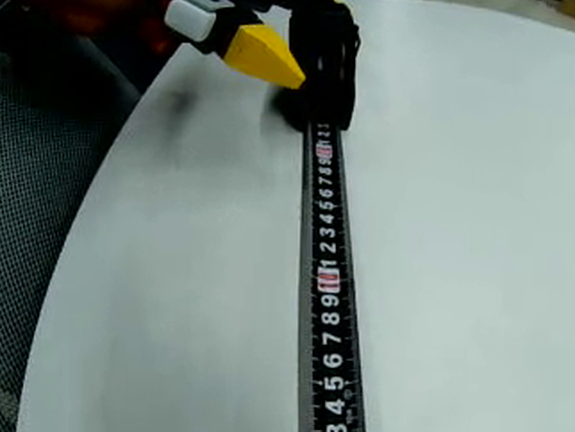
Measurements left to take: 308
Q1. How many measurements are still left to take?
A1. 308 measurements

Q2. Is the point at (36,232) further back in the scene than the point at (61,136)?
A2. No

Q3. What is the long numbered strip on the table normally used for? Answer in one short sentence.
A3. It is normally used for measuring lengths.

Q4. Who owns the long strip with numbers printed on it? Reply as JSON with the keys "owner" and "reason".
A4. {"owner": null, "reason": "The photo doesn't show who owns it."}

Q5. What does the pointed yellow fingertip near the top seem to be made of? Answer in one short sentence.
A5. It seems to be made of plastic or rubber.

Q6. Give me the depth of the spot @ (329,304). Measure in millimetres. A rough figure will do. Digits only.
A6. 161

